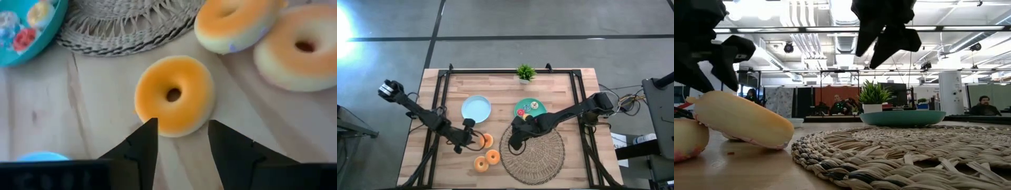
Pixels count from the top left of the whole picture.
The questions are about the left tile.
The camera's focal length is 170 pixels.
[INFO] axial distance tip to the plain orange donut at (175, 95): 7 centimeters
